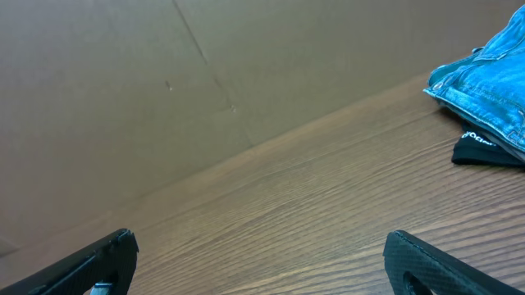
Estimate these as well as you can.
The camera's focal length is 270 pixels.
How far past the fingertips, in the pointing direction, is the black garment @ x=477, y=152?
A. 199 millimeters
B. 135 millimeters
A
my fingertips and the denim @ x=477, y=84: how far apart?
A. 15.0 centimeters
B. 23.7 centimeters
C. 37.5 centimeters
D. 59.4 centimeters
C
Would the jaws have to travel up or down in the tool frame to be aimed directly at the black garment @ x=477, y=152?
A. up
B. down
B
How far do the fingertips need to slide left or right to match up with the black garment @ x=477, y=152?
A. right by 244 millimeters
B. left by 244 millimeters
A
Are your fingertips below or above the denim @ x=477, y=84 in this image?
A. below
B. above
A
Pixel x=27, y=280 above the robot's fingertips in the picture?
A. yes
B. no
B
